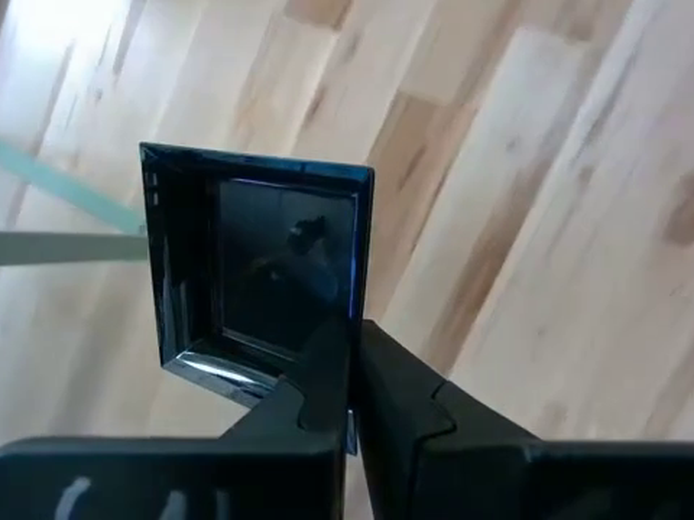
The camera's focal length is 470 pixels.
**Say the depth of the square plate at (255, 267). I need it in m.**
0.123

**Say the depth of point (541, 171). I need it in m.**
0.239

**Say the depth of point (279, 256). I need it in m.**
0.119

**Say the depth of point (651, 123). I need it in m.**
0.228

